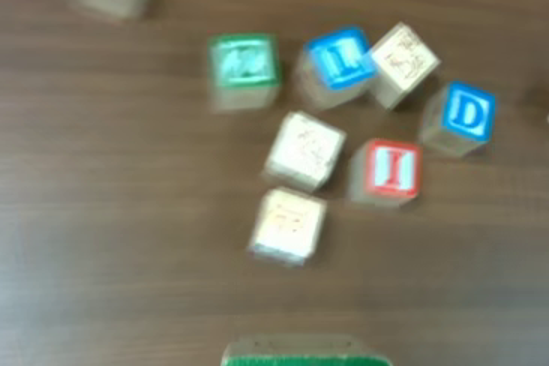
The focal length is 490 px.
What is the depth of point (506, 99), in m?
0.328
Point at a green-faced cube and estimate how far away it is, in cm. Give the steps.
Pixel: (245, 62)
Endpoints: (245, 35), (245, 108)
Span in the image = 108 − 35 = 73 px
Actual span ≈ 4.0 cm
Distance from the camera = focal length × actual span ÷ span in the image = 490 × 4.0 ÷ 73 = 26.8 cm
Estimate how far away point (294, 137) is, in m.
0.267
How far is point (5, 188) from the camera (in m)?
0.266
